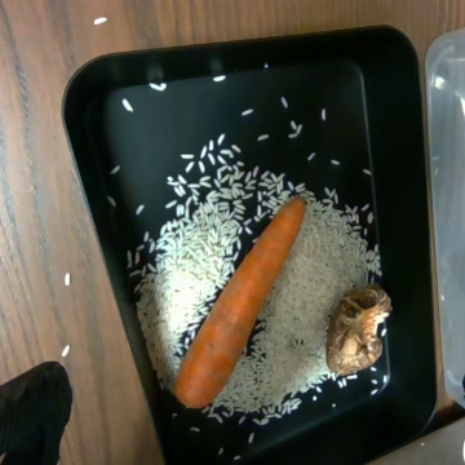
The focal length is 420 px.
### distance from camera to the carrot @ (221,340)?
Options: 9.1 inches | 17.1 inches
9.1 inches

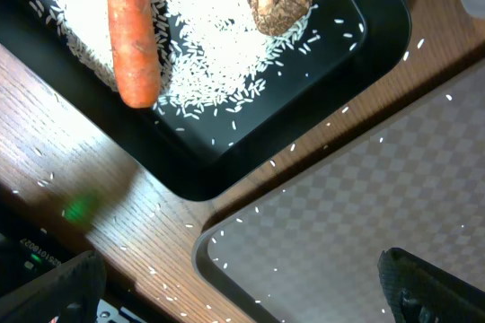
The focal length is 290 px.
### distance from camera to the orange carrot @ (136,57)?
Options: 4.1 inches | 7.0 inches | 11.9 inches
7.0 inches

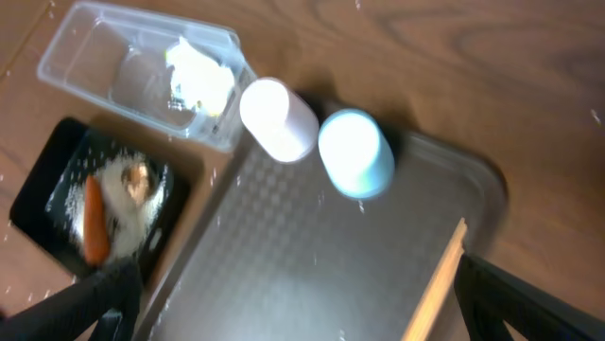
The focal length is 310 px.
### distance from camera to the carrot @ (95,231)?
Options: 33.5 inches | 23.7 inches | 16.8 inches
16.8 inches

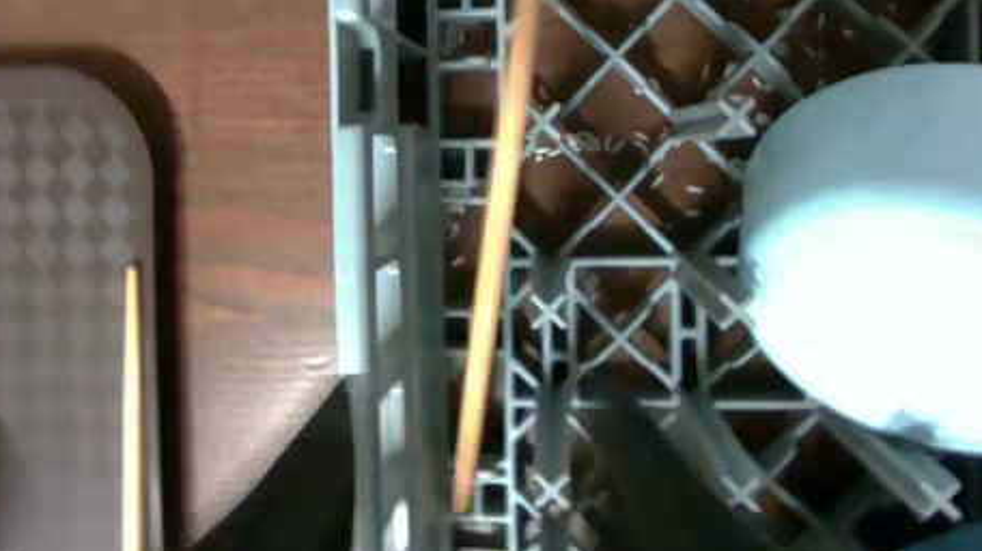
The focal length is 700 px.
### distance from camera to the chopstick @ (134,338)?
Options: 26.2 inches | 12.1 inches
12.1 inches

